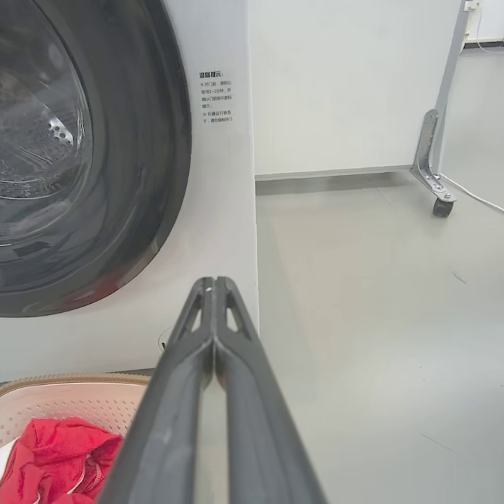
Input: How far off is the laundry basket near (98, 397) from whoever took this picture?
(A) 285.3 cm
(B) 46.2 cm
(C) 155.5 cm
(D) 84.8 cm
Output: B
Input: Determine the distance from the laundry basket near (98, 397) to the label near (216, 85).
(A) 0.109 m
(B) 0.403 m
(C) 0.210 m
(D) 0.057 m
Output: B
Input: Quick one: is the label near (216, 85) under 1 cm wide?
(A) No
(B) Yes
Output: A
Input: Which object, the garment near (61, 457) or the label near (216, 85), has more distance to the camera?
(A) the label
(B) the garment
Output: B
